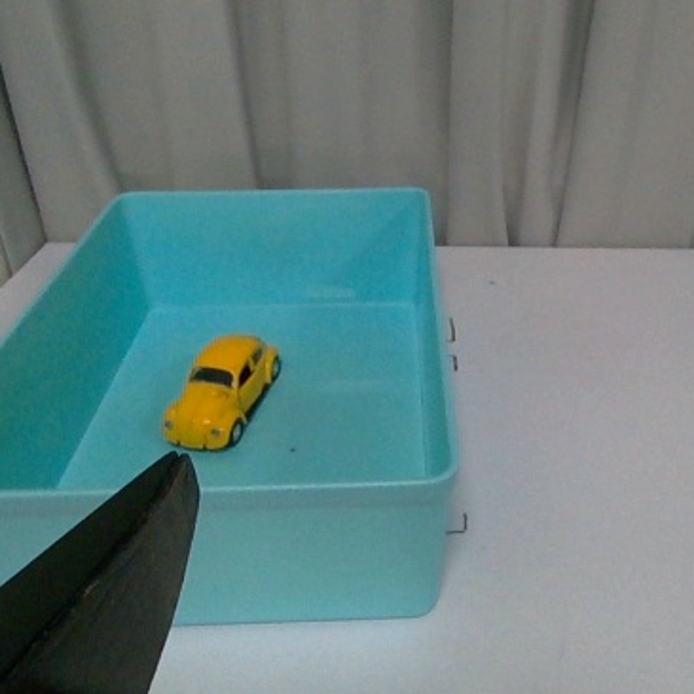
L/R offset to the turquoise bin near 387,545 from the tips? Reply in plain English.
About 2.4 centimeters left, I think.
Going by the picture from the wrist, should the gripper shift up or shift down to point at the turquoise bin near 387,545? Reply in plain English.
Direction: down.
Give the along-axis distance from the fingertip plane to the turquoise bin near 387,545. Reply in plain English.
Estimated 15.7 centimeters.
